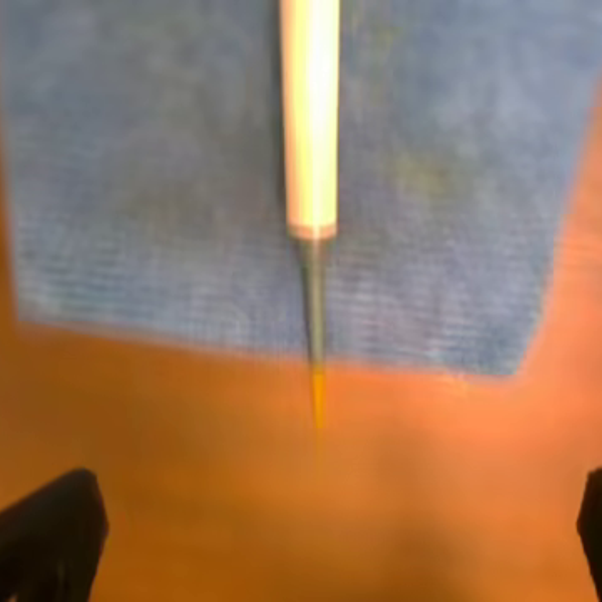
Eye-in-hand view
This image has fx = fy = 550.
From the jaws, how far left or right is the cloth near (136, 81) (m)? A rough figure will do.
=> 0.11 m to the left
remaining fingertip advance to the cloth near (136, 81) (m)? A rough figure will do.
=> approx. 0.21 m
